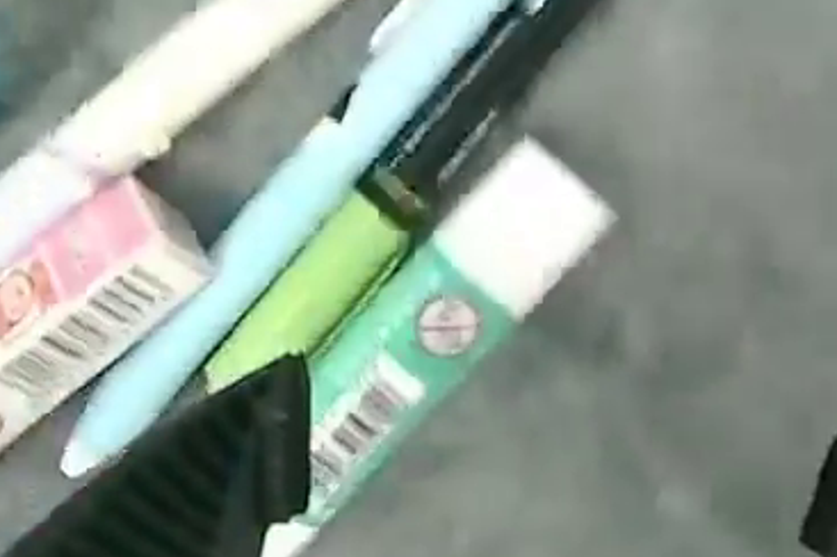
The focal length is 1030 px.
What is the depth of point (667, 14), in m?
0.17
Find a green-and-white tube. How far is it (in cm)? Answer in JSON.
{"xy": [436, 325], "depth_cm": 15.9}
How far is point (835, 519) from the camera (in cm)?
10.9
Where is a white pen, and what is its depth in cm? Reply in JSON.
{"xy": [108, 140], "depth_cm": 15.7}
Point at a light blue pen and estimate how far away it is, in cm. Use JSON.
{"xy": [379, 119], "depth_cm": 16.0}
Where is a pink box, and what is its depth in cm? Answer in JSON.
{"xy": [26, 334], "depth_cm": 15.3}
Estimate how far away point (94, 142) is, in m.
0.16
